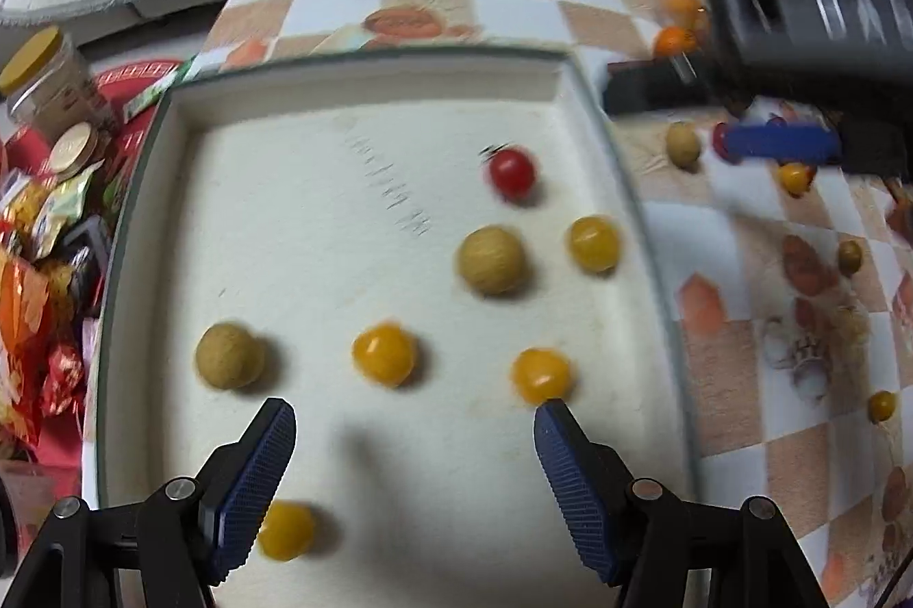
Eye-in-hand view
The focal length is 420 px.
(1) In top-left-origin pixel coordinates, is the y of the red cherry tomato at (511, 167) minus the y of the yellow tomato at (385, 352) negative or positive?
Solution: negative
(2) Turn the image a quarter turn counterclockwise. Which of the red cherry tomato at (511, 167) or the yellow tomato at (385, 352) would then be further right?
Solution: the yellow tomato
